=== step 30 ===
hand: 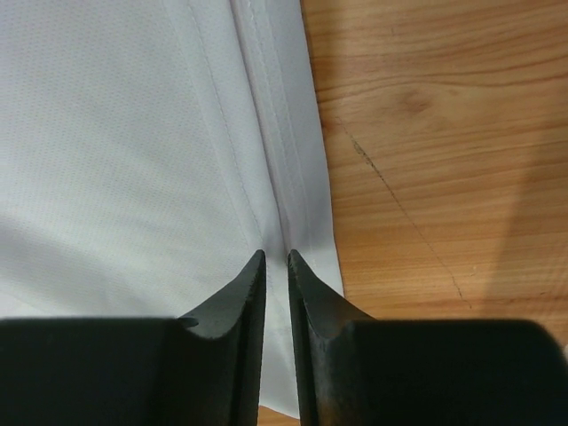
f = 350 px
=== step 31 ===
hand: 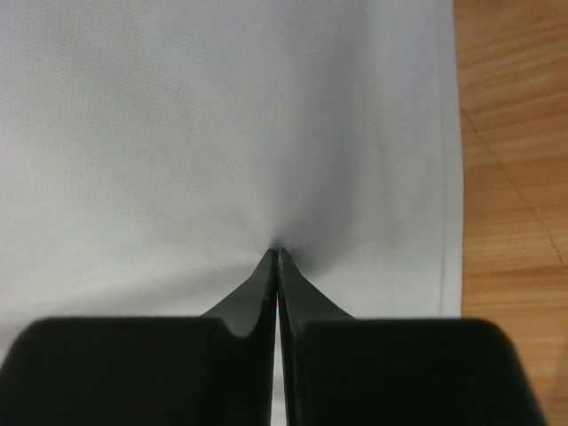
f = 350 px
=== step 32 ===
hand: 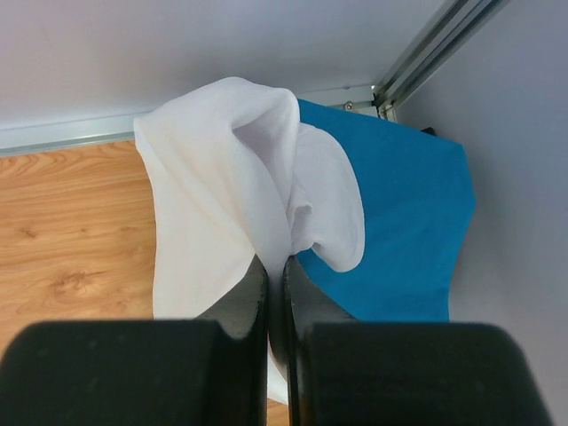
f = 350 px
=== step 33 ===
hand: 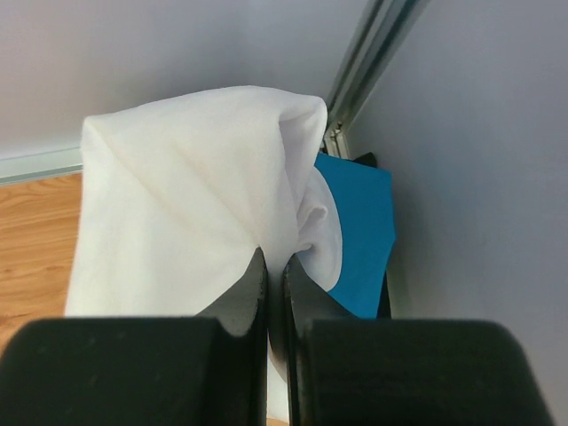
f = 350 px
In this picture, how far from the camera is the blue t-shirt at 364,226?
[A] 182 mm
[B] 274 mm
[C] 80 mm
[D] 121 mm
[B]
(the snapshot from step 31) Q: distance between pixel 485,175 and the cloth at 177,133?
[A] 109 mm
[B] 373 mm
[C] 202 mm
[A]
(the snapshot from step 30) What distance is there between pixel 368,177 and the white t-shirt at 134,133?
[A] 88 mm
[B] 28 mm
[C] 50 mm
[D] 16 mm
[A]
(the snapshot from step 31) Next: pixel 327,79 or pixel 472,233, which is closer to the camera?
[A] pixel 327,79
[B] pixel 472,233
[A]
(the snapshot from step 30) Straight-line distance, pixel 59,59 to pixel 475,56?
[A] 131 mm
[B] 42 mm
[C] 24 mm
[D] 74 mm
[A]
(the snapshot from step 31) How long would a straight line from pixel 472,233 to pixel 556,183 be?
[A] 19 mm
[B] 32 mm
[B]
